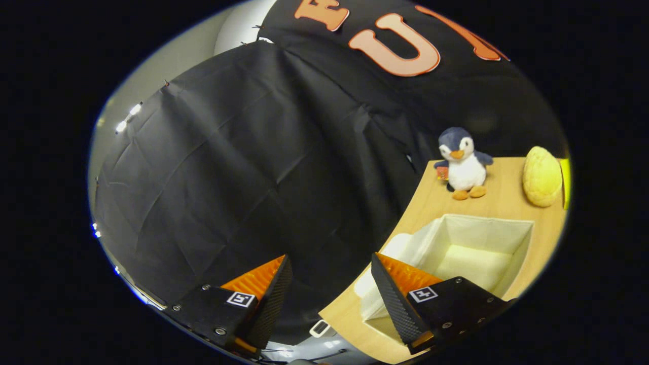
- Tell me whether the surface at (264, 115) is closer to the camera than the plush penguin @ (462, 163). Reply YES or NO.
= NO
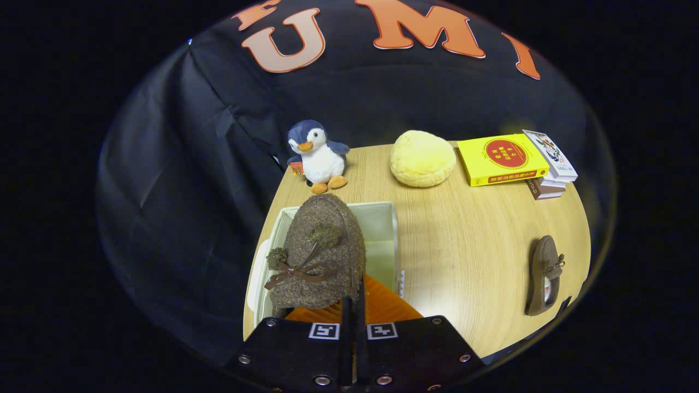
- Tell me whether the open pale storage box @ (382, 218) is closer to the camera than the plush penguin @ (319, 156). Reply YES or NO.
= YES
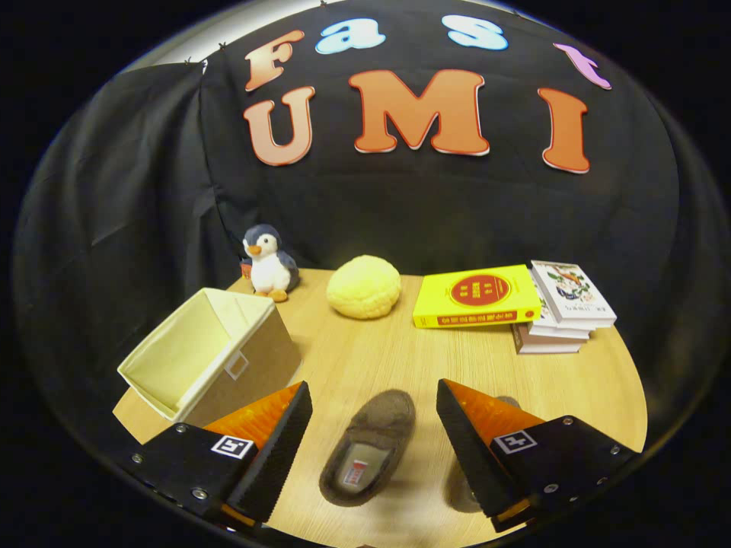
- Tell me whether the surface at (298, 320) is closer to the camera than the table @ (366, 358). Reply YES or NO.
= NO
